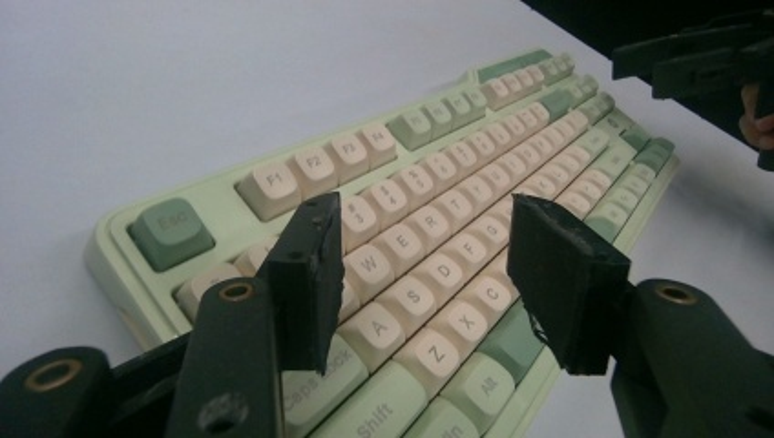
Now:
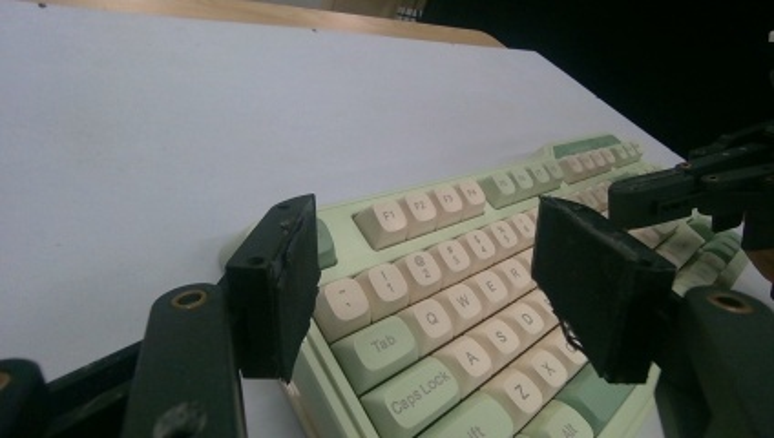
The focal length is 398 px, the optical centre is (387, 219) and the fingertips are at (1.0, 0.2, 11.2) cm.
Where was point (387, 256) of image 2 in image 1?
[278, 226]
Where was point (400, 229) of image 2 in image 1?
[290, 193]
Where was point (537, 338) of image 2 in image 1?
[456, 289]
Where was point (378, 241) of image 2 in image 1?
[266, 211]
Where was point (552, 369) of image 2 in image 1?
[470, 322]
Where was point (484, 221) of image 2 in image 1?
[395, 168]
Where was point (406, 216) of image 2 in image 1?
[296, 177]
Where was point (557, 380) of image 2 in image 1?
[476, 333]
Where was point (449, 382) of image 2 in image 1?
[352, 361]
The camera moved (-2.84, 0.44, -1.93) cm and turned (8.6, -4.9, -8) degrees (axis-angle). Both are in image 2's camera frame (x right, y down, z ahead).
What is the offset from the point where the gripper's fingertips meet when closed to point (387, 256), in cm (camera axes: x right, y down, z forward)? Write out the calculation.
In image 1: (278, 226)
Lens distortion: small
Without the rotation = (278, 226) rotated by (-8.6, 4.9, 8) degrees = (309, 273)
Shift in x = 309 − 387 = -78 px
Pixels from centre = 309 − 387 = -78 px
Depth = (focal length × move right − pixels from centre × move ahead) / shift = (398 × (-2.84) − (-78) × (-1.93)) / (-78) = (-1130.32 − 150.54) / (-78) = -1280.86 / (-78) = 16.4 cm
Right of the camera = (x − centre x) × depth / focal length = (387 − 387) × 16.4 / 398 = 0.0 cm
Down from the camera = (y − centre y) × depth / focal length = (256 − 219) × 16.4 / 398 = 1.5 cm
From the fingertips = (right, down, depth) − fingertips = (0.0, 1.5, 16.4) − (1.0, 0.2, 11.2) = (-1.0, 1.3, 5.2) cm
If I closed now, would that point be between the fingertips? no
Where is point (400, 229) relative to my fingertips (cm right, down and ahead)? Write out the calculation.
In image 1: (290, 193)
Lens distortion: small
Without the rotation = (290, 193) rotated by (-8.6, 4.9, 8) degrees = (326, 242)
Shift in x = 326 − 400 = -74 px
Pixels from centre = 326 − 387 = -61 px
Depth = (focal length × move right − pixels from centre × move ahead) / shift = (398 × (-2.84) − (-61) × (-1.93)) / (-74) = (-1130.32 − 117.73) / (-74) = -1248.05 / (-74) = 16.9 cm
Right of the camera = (x − centre x) × depth / focal length = (400 − 387) × 16.9 / 398 = 0.6 cm
Down from the camera = (y − centre y) × depth / focal length = (229 − 219) × 16.9 / 398 = 0.4 cm
From the fingertips = (right, down, depth) − fingertips = (0.6, 0.4, 16.9) − (1.0, 0.2, 11.2) = (-0.4, 0.2, 5.7) cm
If I closed now, would that point be between the fingertips? no
